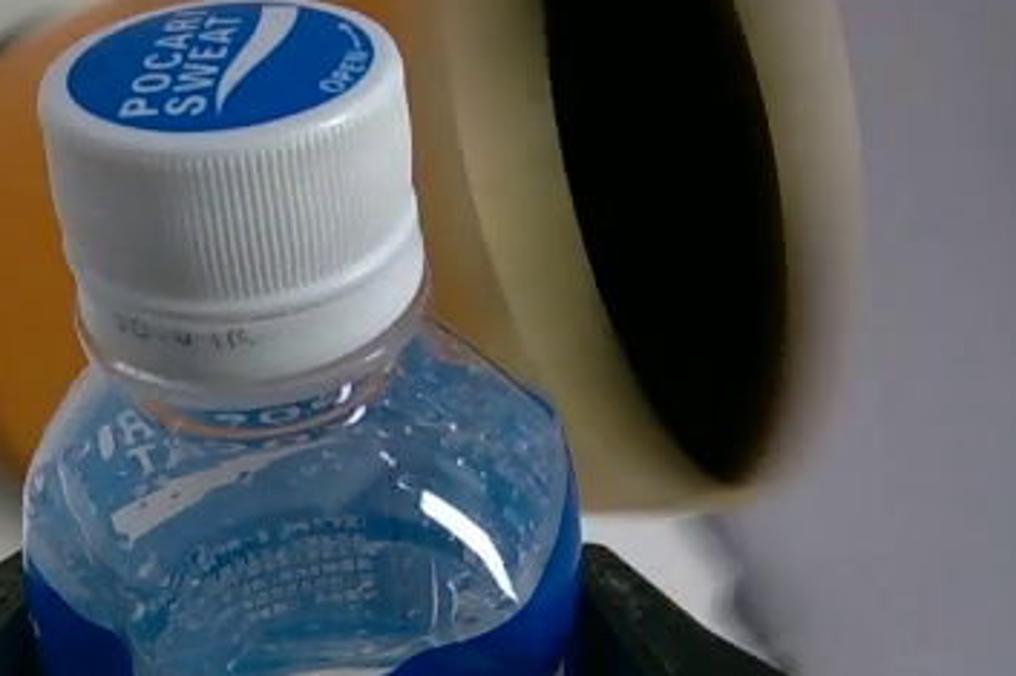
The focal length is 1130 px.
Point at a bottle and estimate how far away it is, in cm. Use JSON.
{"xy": [306, 602], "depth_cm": 10.3}
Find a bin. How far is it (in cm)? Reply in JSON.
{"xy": [623, 171], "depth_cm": 41.6}
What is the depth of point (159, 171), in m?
0.09
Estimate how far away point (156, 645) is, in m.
0.10
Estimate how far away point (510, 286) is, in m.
0.26
